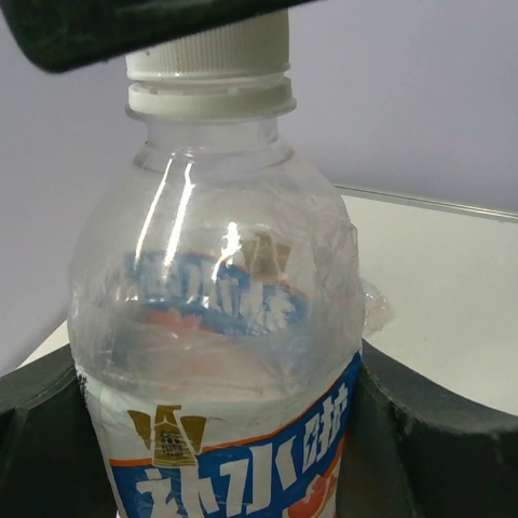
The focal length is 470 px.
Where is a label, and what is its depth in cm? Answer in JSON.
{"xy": [192, 468], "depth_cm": 8.4}
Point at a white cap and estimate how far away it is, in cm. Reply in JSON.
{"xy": [208, 76], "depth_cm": 7.4}
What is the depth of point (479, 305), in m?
0.641
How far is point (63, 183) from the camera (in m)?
0.744
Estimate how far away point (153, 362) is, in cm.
7.8
